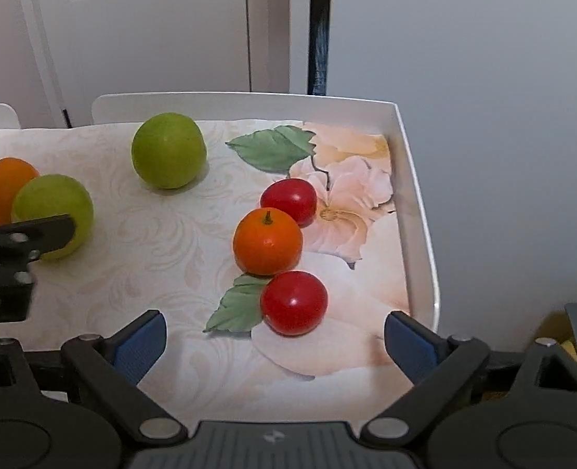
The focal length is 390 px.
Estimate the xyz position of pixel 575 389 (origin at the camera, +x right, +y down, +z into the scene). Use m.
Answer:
(0.065, 0.035, 0.065)

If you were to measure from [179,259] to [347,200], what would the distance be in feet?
0.391

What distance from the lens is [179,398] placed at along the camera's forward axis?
6.50 inches

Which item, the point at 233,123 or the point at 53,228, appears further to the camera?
the point at 233,123

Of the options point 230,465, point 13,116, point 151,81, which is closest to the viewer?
point 230,465

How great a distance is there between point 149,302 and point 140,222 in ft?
0.219

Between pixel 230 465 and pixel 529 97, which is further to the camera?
pixel 529 97

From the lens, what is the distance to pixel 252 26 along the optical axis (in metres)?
1.032

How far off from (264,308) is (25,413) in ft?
0.461

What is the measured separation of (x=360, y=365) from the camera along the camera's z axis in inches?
7.01

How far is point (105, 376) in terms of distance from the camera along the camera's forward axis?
0.233 ft

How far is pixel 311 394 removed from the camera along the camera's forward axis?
0.554ft

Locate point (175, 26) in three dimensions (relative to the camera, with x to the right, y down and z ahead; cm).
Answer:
(-34.3, -64.4, 104.2)

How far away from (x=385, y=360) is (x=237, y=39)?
1.122 metres

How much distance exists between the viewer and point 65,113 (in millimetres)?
1296

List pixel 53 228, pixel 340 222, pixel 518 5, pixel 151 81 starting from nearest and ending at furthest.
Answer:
pixel 53 228 < pixel 340 222 < pixel 518 5 < pixel 151 81

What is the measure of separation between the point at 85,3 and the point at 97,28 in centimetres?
10.5

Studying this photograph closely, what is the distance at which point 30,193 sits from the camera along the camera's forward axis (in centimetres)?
19.8

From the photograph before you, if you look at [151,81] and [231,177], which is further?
[151,81]

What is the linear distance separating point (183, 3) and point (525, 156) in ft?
3.388

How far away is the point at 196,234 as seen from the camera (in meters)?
0.240

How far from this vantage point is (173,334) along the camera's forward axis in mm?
190

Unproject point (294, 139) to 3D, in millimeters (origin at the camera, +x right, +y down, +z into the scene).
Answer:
(5, -75, 300)
